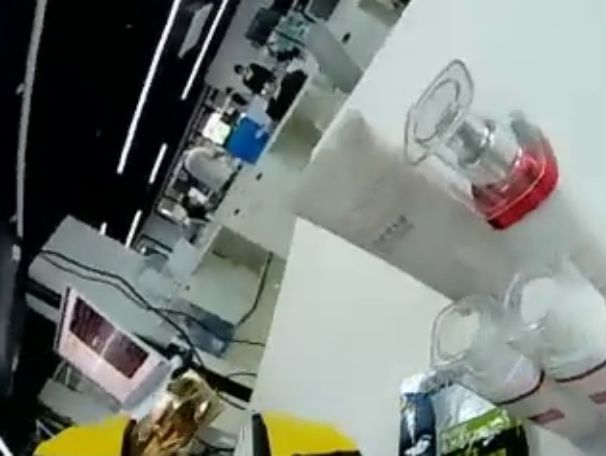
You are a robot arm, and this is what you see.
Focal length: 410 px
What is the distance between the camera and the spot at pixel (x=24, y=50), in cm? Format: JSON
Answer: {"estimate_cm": 235.2}
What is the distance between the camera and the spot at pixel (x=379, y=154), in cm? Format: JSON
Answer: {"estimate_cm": 16.1}
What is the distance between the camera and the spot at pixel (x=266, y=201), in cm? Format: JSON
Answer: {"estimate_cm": 297.5}
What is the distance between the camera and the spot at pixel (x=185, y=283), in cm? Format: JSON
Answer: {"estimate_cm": 370.7}
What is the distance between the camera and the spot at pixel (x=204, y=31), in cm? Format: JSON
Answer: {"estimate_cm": 532.3}
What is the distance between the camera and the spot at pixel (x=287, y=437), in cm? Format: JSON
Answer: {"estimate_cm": 9.1}
